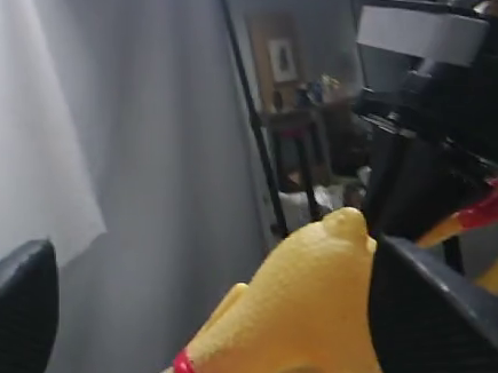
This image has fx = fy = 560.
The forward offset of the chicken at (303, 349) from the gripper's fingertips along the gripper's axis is 11.1 cm.
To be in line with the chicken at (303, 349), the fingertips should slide 4.2 cm right.
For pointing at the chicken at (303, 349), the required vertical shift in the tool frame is down.
